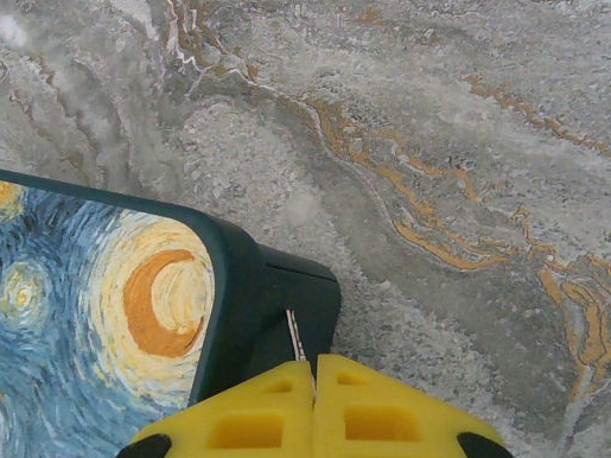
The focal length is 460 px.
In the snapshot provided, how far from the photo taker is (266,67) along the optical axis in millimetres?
179

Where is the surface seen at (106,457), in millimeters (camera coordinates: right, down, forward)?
(-36, 41, 85)

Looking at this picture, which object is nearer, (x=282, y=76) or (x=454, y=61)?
(x=454, y=61)

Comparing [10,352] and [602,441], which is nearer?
[10,352]

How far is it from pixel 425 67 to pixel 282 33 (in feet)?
0.19

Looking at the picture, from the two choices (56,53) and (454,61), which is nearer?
(454,61)

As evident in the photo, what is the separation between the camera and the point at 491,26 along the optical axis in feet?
0.49

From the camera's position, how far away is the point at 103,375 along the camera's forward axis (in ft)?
0.29

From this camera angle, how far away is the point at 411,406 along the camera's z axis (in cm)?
7.3

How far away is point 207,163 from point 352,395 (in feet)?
0.41

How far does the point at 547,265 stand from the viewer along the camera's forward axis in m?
0.13

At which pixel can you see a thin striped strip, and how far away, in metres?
(294, 336), 0.107 metres

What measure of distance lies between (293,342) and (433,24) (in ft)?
0.39

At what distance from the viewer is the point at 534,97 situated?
141 millimetres

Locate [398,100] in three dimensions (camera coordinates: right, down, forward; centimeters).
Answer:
(3.2, -4.4, 15.7)

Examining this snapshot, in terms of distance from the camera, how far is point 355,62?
16.5 centimetres

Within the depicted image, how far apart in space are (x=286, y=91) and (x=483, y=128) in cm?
7.3

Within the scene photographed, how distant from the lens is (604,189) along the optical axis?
0.13 meters
